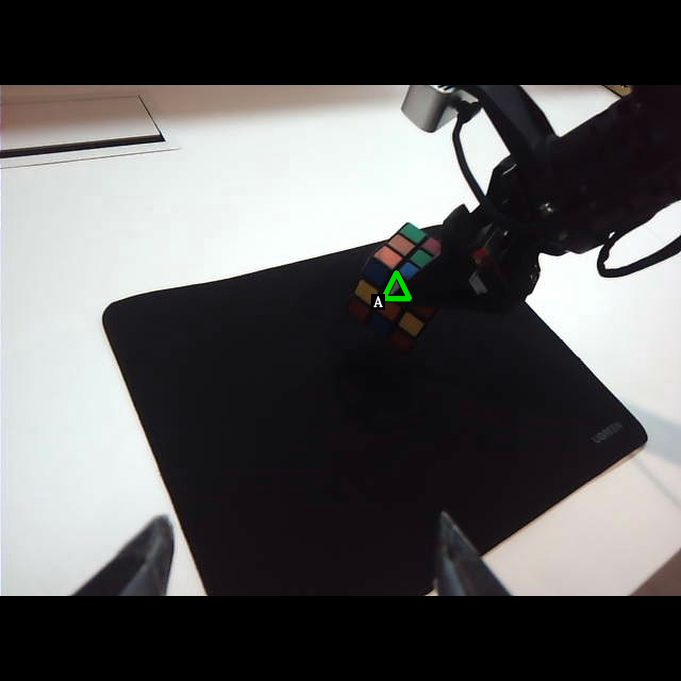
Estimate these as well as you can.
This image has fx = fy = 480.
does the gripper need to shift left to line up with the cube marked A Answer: no
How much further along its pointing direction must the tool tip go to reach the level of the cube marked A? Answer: 24.9 cm
